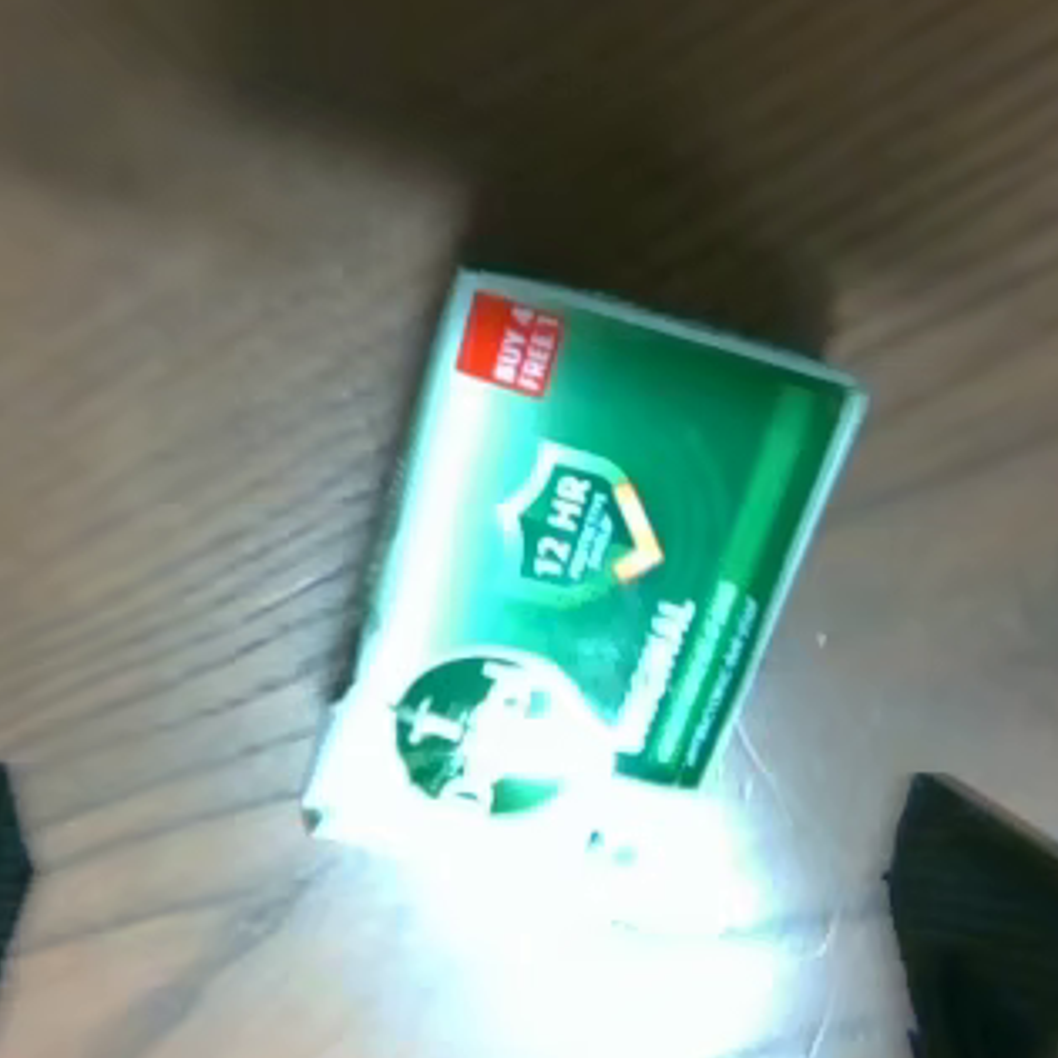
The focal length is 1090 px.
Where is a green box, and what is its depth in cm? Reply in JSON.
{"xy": [626, 451], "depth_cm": 13.8}
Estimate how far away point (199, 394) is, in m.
0.177
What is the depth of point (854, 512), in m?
0.172
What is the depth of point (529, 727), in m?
0.148
